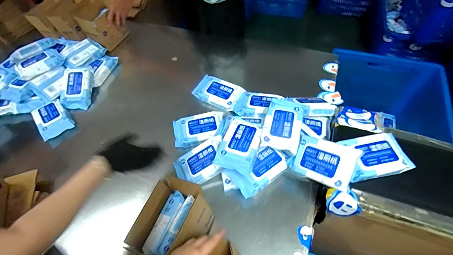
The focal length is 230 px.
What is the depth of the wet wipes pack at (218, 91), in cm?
88.1
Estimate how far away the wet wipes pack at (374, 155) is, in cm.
58.7
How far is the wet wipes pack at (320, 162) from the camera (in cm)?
58.9
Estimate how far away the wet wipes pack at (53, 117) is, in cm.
86.5
